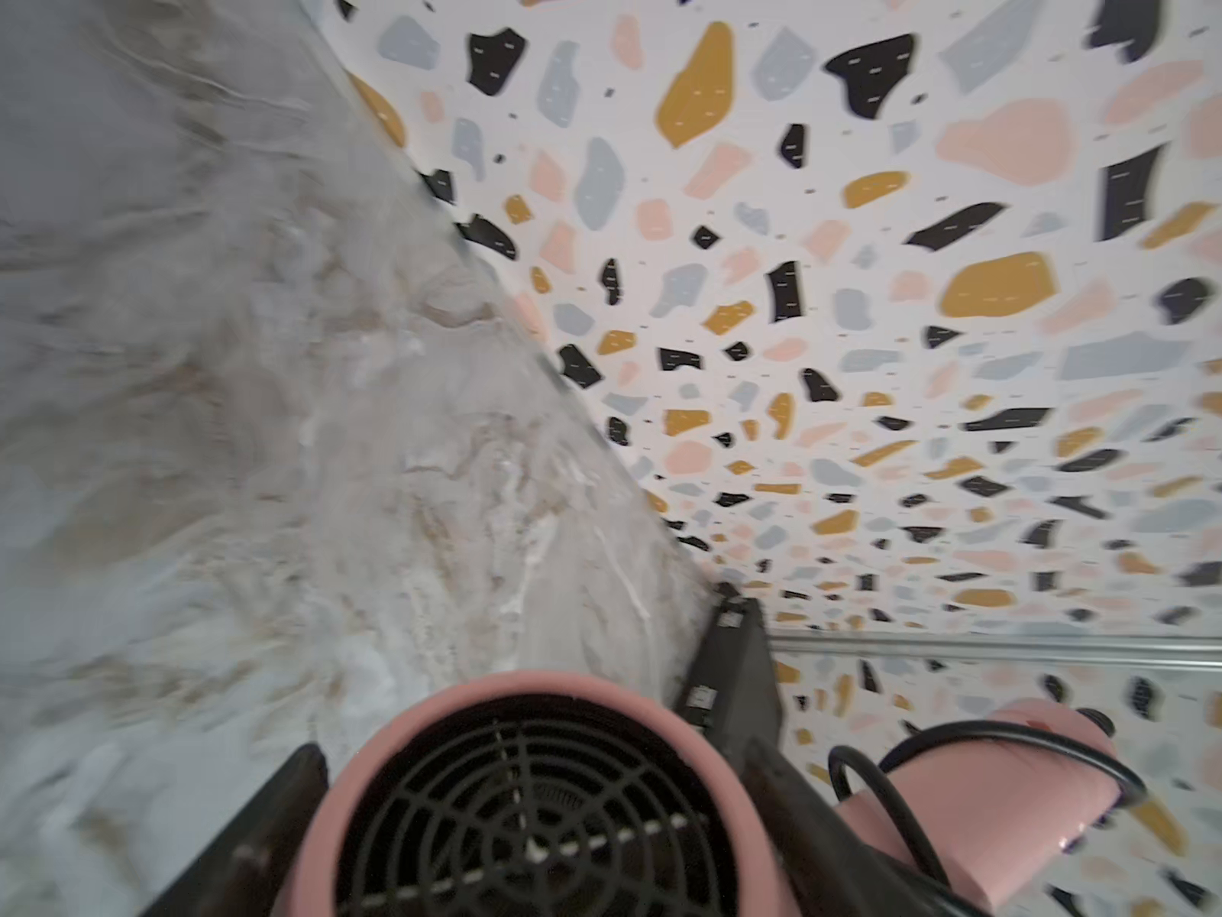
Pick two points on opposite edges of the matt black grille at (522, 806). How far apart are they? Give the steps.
True size ≈ 4.8 cm
Endpoints: (358, 806), (712, 806)
Size in pixels = 712 − 358 = 354 px
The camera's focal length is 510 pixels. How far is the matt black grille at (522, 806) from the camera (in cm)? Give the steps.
Distance = focal length × true size / size in pixels = 510 × 4.8 / 354 = 6.9 cm
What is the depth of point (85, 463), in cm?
19.8
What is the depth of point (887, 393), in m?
0.442
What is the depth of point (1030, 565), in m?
0.591
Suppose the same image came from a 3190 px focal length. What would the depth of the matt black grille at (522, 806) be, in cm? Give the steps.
Distance = focal length × true size / size in pixels = 3190 × 4.8 / 354 = 43.3 cm
